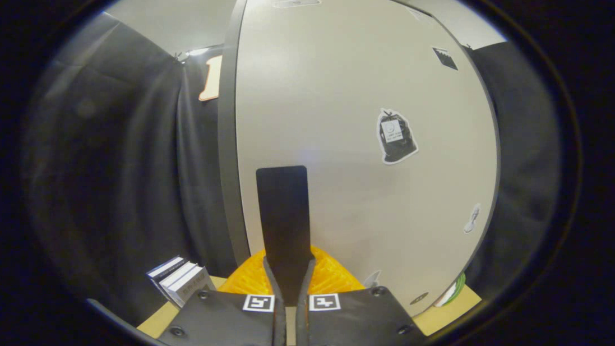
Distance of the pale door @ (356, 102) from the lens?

~0.146 metres

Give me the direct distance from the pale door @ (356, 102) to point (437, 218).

~0.165 metres

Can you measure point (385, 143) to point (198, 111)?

~0.896 metres

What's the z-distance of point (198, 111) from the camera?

~0.737 metres

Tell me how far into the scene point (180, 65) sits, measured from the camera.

~0.719 metres

